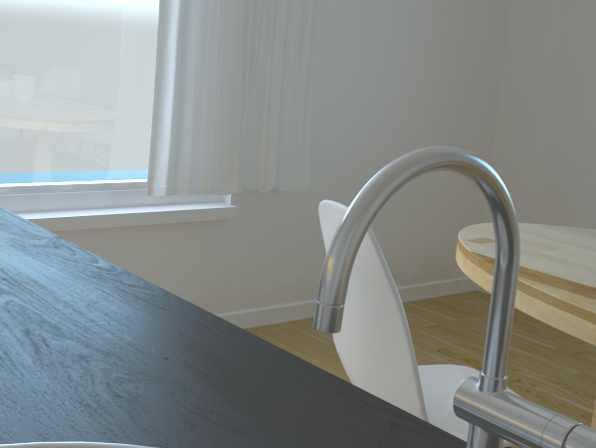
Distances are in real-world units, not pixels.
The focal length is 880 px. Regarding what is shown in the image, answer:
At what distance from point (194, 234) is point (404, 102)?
1.28 m

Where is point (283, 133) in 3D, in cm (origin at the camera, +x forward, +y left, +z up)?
(362, 6, 37)

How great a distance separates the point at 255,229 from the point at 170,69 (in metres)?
0.85

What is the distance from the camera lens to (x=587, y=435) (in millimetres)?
480

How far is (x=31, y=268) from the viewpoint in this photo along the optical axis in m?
0.93

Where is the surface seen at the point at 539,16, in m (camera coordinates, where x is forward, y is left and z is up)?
(4.43, -1.20, 1.04)

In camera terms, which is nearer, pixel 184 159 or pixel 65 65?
pixel 65 65

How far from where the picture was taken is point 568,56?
433 centimetres

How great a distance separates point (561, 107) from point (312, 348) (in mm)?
1791

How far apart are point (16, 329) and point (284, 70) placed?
288cm

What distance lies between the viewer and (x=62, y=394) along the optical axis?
628 millimetres

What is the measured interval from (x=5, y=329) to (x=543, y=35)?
409cm

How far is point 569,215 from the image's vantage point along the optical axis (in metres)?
4.39

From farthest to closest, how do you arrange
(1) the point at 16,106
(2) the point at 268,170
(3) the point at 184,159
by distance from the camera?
(2) the point at 268,170 > (3) the point at 184,159 > (1) the point at 16,106

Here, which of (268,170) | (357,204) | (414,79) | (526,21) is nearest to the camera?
(357,204)

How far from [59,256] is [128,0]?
241 cm

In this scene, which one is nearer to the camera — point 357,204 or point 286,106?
point 357,204

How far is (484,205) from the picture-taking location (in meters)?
4.75

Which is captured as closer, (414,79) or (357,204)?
(357,204)

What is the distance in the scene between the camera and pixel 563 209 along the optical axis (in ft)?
14.5

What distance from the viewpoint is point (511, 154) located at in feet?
15.1

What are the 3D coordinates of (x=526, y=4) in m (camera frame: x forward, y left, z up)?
(4.48, -1.16, 1.11)

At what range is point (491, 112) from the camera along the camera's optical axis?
462 centimetres
